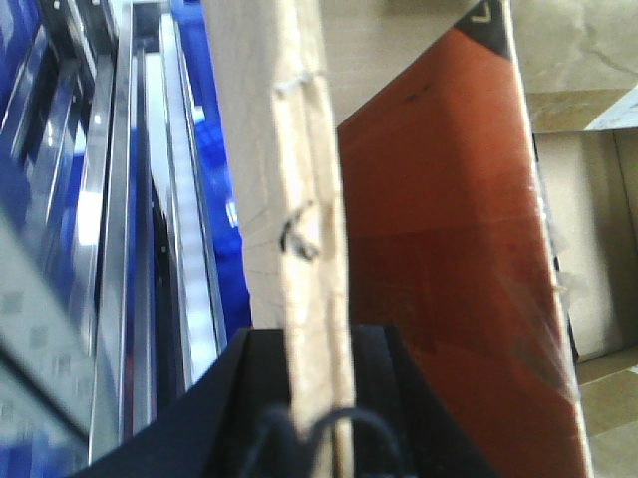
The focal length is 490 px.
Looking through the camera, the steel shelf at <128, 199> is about 53.0 centimetres away.
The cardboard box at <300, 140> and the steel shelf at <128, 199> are 49.0 centimetres apart.
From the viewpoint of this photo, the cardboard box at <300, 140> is 7.9 centimetres away.
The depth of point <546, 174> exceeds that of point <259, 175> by 17.8 centimetres.
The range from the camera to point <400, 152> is 20.0 centimetres.
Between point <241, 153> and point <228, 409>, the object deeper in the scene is point <241, 153>.
